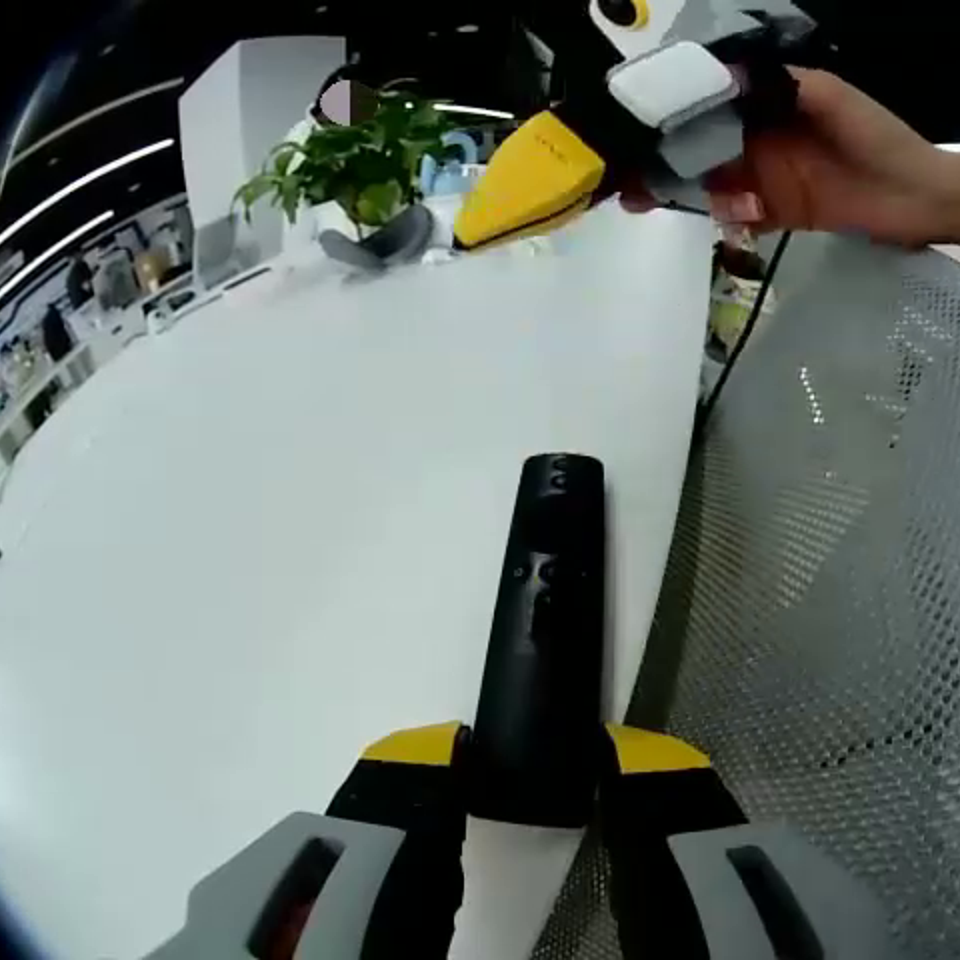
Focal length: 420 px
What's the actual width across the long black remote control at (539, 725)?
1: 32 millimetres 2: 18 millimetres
1
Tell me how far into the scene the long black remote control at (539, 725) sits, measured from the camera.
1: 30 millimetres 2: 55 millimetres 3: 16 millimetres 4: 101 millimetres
4
